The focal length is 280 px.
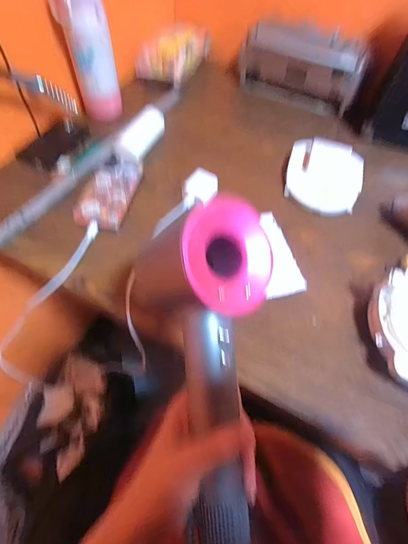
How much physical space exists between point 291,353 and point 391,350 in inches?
4.17

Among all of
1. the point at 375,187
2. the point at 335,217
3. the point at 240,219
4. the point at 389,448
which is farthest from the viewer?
the point at 375,187

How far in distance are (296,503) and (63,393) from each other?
61.8 cm

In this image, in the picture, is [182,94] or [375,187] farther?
[182,94]

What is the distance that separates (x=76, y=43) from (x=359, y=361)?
0.610 meters

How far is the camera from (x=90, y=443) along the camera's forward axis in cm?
71.5

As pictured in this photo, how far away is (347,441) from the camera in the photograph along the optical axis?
289mm

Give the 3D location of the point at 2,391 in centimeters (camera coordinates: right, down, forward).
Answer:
(-44.1, 26.2, 61.3)

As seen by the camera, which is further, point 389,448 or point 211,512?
point 389,448

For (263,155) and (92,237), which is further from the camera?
(263,155)

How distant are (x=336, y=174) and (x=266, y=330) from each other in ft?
1.002

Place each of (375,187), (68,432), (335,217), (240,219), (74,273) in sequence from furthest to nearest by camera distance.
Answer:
1. (68,432)
2. (375,187)
3. (335,217)
4. (74,273)
5. (240,219)

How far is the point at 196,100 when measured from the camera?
65.0 cm

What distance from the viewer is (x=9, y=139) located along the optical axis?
47.8 cm

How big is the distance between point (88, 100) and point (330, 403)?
0.623m

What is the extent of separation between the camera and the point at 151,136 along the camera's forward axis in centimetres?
49.2

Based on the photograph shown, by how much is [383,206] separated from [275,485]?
0.448m

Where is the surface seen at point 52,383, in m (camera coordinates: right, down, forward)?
(-0.399, 0.294, 0.740)

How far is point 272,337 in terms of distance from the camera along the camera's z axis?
13.52 inches

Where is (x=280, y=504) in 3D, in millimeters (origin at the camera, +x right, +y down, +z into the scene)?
(96, 293, 353)

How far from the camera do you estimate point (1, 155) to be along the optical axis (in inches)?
18.47

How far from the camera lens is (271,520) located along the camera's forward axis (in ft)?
1.142

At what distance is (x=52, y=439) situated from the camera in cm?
67.8
